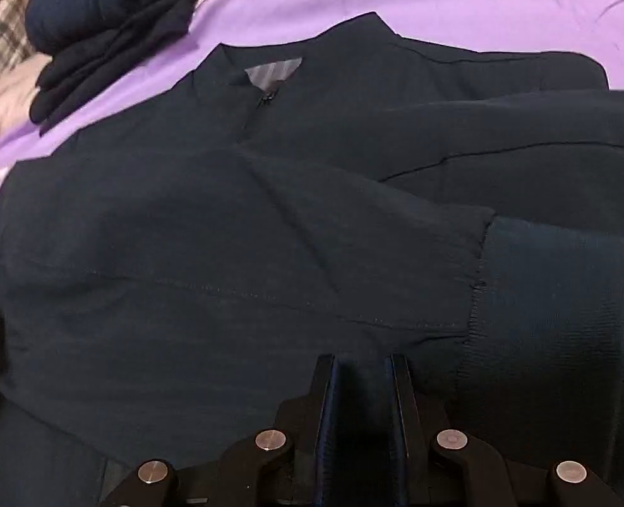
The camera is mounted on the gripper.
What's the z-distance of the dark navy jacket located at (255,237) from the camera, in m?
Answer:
about 0.143 m
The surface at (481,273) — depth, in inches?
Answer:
about 4.1 in
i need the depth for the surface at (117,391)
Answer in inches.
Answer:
about 5.2 in
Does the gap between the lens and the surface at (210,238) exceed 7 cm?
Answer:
yes
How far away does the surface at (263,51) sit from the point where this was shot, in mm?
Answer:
about 318 mm
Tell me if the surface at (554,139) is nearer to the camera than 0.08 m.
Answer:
no
